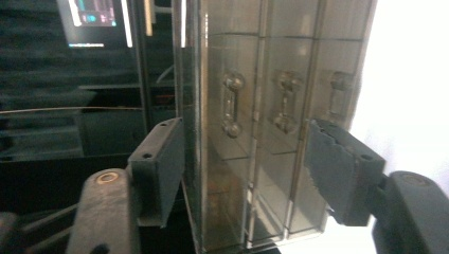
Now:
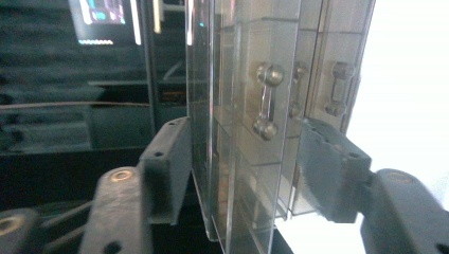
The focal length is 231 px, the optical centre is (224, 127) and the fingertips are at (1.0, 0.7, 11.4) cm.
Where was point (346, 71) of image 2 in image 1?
[345, 81]
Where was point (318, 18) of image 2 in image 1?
[314, 24]
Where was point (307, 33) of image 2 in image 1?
[301, 40]
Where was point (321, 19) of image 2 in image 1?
[317, 25]
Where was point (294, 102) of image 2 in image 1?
[290, 116]
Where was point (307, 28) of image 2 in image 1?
[302, 35]
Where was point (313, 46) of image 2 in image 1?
[310, 54]
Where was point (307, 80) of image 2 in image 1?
[303, 92]
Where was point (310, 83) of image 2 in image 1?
[307, 94]
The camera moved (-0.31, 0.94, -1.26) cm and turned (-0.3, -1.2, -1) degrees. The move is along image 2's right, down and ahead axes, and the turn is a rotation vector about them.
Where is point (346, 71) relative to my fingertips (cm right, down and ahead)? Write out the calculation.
Same point in image 1: (345, 81)
Lens distortion: small
With the camera's turn undone = (345, 81) rotated by (0.3, 1.2, 1) degrees = (352, 81)
Disparity in y = 81 - 71 = 10 px
Pixels from centre = 81 - 127 = -46 px
Depth = (focal length * move down - pixels from centre * move ahead) / disparity = (231 * 0.94 - (-46) * (-1.26)) / 10 = (217.14 - 57.96) / 10 = 159.18 / 10 = 15.9 cm
Right of the camera = (x - centre x) * depth / focal length = (346 - 224) * 15.9 / 231 = 8.4 cm
Down from the camera = (y - centre y) * depth / focal length = (71 - 127) * 15.9 / 231 = -3.9 cm
From the fingertips = (right, down, depth) - fingertips = (8.4, -3.9, 15.9) - (1.0, 0.7, 11.4) = (7.4, -4.6, 4.5) cm
Between the fingers? no
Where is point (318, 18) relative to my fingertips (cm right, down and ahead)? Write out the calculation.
Same point in image 1: (314, 24)
Lens distortion: small
With the camera's turn undone = (314, 24) rotated by (0.3, 1.2, 1) degrees = (322, 23)
Disparity in y = 23 - 18 = 5 px, too small to triangulate
Depth by eye ~ 13.8 cm
Right of the camera = (x - centre x) * depth / focal length = (318 - 224) * 13.8 / 231 = 5.6 cm
Down from the camera = (y - centre y) * depth / focal length = (18 - 127) * 13.8 / 231 = -6.5 cm
From the fingertips = (right, down, depth) - fingertips = (5.6, -6.5, 13.8) - (1.0, 0.7, 11.4) = (4.6, -7.2, 2.4) cm
Between the fingers? no
